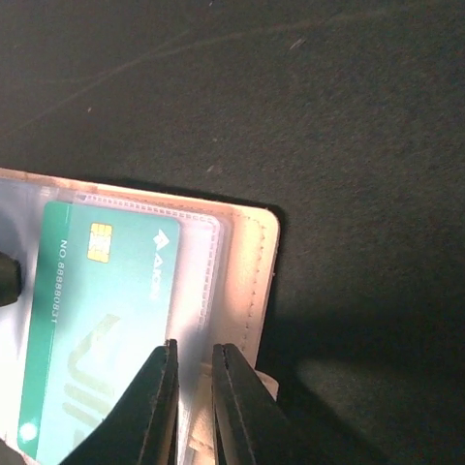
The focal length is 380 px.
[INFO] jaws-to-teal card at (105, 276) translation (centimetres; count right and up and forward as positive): (-2.6, +1.3, +2.0)
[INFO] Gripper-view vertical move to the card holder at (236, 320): up
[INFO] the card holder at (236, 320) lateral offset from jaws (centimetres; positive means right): +1.0
